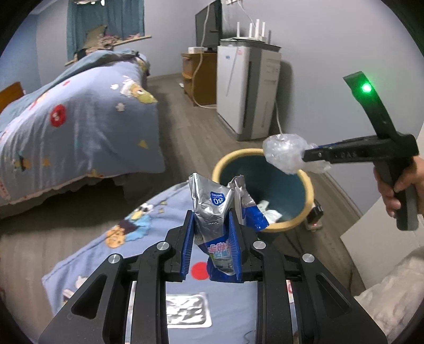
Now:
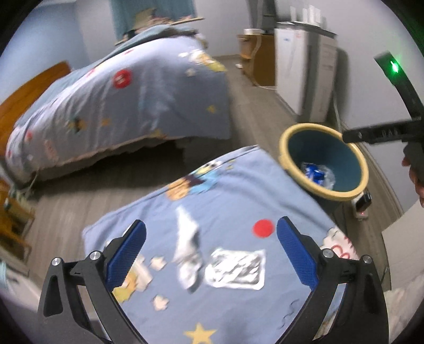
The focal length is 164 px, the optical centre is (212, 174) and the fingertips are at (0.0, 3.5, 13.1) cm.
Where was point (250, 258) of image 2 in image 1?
[192, 301]
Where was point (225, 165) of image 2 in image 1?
[156, 208]
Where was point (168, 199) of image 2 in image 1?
[108, 247]
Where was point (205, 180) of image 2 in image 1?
[139, 226]
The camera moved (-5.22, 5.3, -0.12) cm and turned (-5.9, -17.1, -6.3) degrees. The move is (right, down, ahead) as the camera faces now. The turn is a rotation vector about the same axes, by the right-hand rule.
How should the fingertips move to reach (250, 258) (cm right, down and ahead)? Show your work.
Match in image 1: (192, 301)
Lens distortion: too large to triangulate
Depth ≈ 24.7 cm
Right of the camera ≈ 6.6 cm
Down from the camera ≈ 14.3 cm
Offset = (right, down, depth) − fingertips = (6.6, 14.3, 24.7) − (0.0, 3.5, 13.1) = (6.6, 10.8, 11.6) cm
If I closed now, would that point be between the fingertips? no
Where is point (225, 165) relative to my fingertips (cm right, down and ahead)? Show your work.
Match in image 1: (156, 208)
Lens distortion: too large to triangulate
Depth ≈ 37.7 cm
Right of the camera ≈ 3.1 cm
Down from the camera ≈ -2.2 cm
Offset = (right, down, depth) − fingertips = (3.1, -2.2, 37.7) − (0.0, 3.5, 13.1) = (3.1, -5.7, 24.6) cm
If I closed now, would that point be between the fingertips? no
